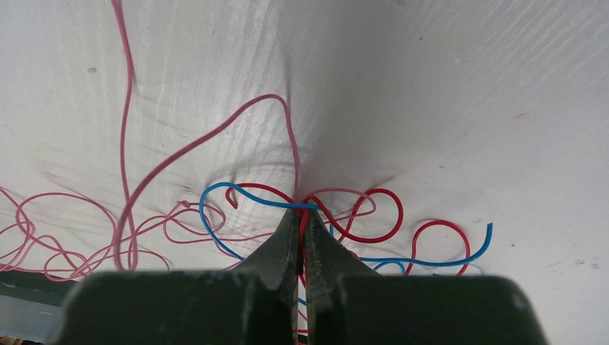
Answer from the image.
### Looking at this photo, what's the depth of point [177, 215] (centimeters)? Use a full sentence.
Seen from the camera, point [177, 215] lies at a depth of 17 cm.

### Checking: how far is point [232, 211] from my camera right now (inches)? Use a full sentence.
In this image, the depth of point [232, 211] is roughly 6 in.

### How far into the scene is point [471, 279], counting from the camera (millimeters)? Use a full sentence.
The z-distance from the camera to point [471, 279] is 32 mm.

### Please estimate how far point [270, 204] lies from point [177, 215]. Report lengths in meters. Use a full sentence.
Taking depth into account, point [270, 204] and point [177, 215] are 0.06 m apart.

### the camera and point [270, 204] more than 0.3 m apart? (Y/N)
N

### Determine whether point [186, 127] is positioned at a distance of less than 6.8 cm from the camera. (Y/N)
N

